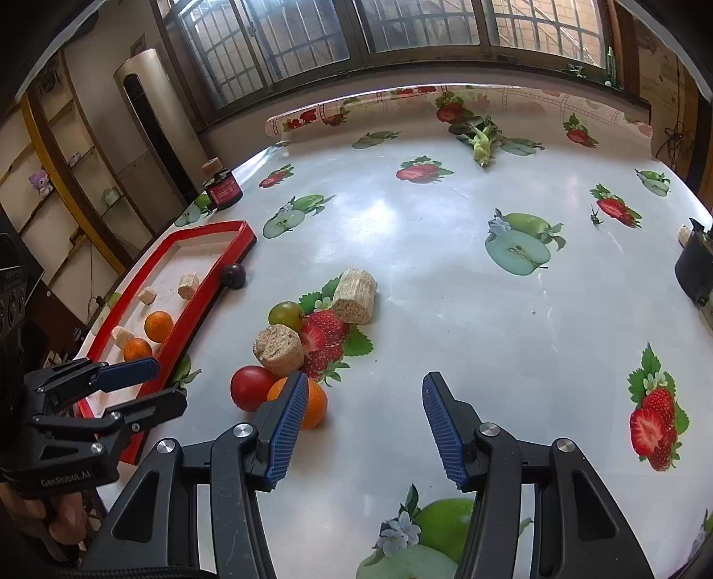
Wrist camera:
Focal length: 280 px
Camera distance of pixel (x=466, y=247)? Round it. 22 cm from the camera.
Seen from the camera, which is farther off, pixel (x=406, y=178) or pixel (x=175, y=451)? That's pixel (x=406, y=178).
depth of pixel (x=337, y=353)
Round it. I'd say 19 cm.
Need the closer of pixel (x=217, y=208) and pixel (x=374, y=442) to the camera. That's pixel (x=374, y=442).
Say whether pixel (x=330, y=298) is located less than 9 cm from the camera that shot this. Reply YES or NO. NO.
